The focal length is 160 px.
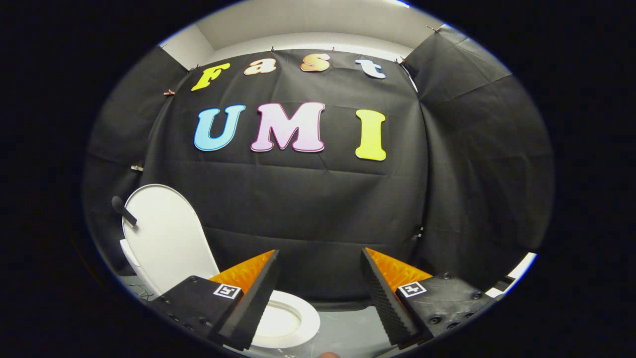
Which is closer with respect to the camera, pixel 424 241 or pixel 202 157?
pixel 202 157

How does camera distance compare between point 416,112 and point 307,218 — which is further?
point 416,112

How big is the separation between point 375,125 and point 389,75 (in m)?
0.731

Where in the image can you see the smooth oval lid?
[166,236]

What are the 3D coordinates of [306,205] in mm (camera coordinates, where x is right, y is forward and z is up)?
(-70, 739, -106)

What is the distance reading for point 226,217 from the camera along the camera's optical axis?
68.7 cm

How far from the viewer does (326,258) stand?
717 mm

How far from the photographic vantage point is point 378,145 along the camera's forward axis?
2.861 ft

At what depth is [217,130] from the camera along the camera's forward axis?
0.745 meters

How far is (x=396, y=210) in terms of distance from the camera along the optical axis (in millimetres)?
829

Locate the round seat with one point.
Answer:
[303, 310]

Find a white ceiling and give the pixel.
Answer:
(307, 23)

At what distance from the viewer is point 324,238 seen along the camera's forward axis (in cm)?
73.1

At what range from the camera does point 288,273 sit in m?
0.684

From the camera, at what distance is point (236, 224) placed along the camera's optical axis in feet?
2.256

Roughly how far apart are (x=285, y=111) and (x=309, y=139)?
0.252 metres

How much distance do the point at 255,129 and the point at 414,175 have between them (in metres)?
0.981

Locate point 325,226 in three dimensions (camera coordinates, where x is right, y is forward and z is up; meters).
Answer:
(0.017, 0.739, -0.223)

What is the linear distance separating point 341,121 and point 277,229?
0.736 m

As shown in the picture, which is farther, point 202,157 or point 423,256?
point 423,256
